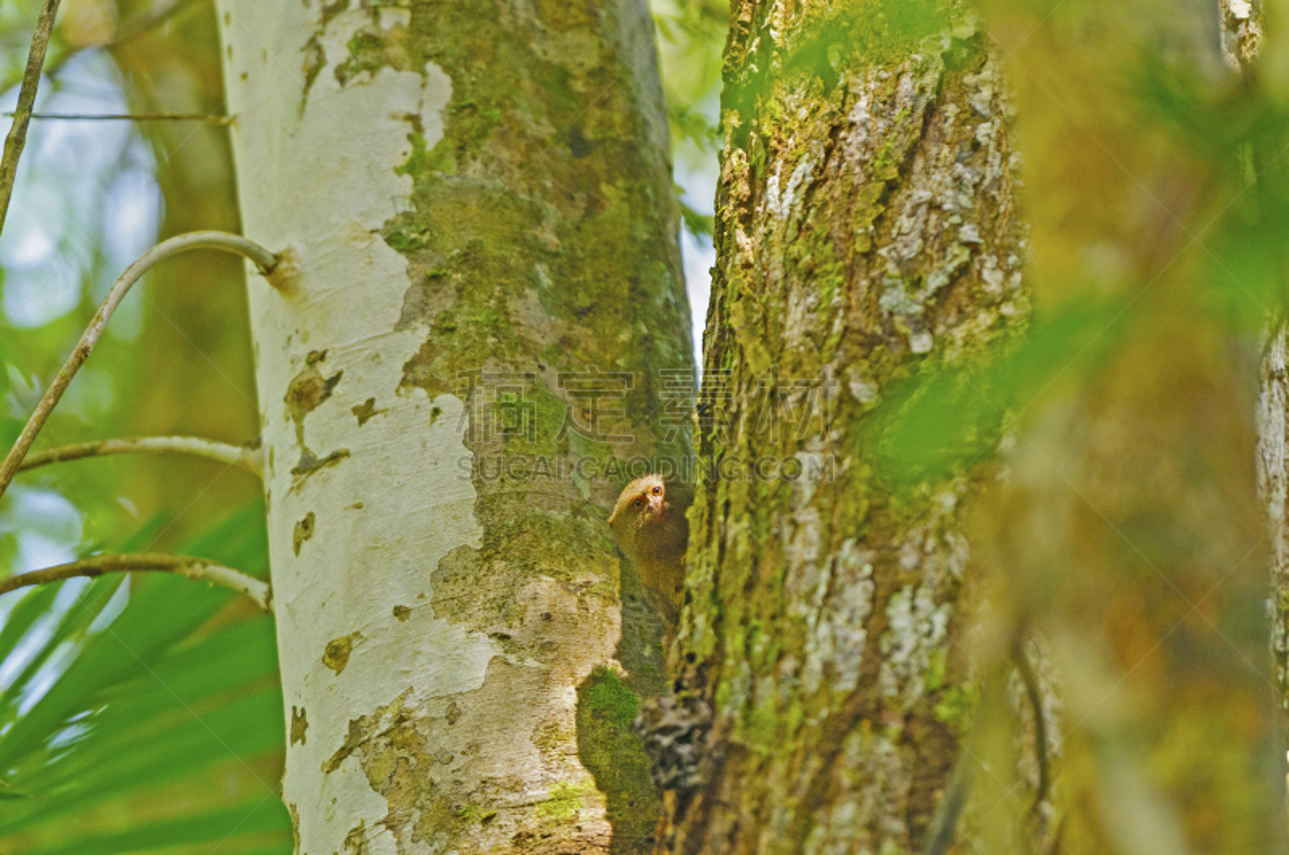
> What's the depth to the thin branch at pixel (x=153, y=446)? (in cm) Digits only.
89.1
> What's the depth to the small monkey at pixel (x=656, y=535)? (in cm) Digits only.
80.1
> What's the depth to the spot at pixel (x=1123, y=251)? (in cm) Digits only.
52.7
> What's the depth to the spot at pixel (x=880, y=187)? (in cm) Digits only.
63.9
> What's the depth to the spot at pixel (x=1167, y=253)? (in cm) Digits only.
51.4
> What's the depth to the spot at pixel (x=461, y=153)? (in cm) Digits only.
87.7
